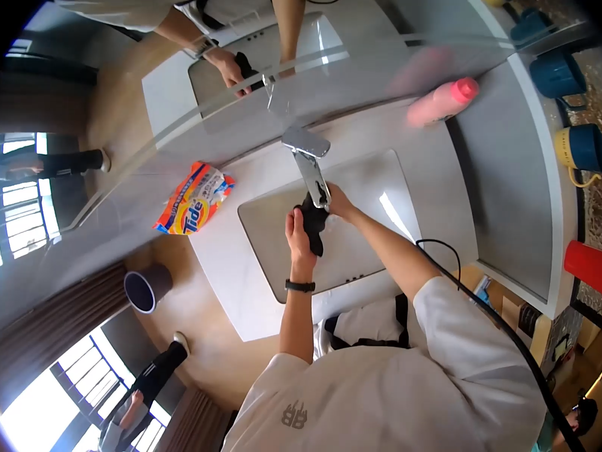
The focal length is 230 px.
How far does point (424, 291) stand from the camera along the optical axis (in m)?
0.32

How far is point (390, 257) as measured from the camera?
1.408 feet

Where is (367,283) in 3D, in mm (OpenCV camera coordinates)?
(176, 151, 586)

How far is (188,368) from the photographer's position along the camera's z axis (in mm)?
1672

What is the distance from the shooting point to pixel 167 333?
5.191 ft

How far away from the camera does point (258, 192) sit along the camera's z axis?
1.931 ft

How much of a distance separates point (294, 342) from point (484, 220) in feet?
1.98

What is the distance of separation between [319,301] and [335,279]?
0.13 m

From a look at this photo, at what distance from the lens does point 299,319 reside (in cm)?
43.7

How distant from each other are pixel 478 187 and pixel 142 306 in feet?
6.41

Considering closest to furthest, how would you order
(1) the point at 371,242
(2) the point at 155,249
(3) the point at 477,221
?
(1) the point at 371,242
(3) the point at 477,221
(2) the point at 155,249

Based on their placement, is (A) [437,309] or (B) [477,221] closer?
(A) [437,309]

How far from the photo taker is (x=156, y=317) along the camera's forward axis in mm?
1552

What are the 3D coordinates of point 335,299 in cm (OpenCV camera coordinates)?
(9.4, 20.0, 60.2)

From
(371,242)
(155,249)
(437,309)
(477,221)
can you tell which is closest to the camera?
(437,309)

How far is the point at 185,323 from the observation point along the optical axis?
62.74 inches

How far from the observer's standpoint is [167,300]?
5.115 feet

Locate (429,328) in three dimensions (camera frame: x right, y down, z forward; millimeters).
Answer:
(181, 142, 265)

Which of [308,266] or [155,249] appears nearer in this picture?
[308,266]

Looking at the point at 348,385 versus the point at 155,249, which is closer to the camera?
the point at 348,385

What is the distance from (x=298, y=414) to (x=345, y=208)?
445 millimetres

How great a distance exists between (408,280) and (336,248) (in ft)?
1.19

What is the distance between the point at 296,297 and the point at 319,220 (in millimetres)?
184
